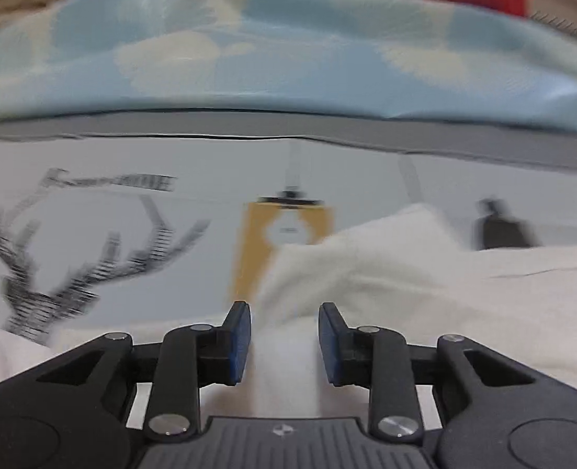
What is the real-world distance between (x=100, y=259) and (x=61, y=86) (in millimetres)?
274

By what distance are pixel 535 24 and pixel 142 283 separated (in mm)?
657

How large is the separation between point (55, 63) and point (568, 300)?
0.606 meters

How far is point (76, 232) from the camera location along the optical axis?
24.8cm

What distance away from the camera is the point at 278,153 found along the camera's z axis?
1.033 feet

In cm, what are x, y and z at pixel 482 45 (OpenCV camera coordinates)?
(28.0, -26.9, 46.3)

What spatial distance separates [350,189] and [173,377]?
232 mm

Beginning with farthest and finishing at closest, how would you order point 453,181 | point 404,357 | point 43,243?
point 453,181, point 43,243, point 404,357

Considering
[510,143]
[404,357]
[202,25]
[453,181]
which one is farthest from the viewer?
[202,25]

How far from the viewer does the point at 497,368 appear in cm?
8.1

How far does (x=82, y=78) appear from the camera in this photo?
1.245 ft

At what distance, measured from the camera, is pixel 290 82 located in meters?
0.378

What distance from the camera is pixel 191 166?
0.300m

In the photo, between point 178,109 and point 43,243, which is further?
point 178,109

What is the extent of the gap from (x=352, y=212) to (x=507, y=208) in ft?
0.443

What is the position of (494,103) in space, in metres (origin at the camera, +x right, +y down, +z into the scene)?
(0.234, -0.146, 0.381)

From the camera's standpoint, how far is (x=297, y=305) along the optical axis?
7.36 inches

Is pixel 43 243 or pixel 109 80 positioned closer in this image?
pixel 43 243

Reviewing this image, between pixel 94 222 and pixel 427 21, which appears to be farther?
pixel 427 21

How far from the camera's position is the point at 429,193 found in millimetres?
291

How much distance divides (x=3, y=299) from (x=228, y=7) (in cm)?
45.4

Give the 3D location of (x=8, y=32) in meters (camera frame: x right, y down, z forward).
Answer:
(-0.454, -0.320, 0.444)

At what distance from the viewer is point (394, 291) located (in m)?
0.200
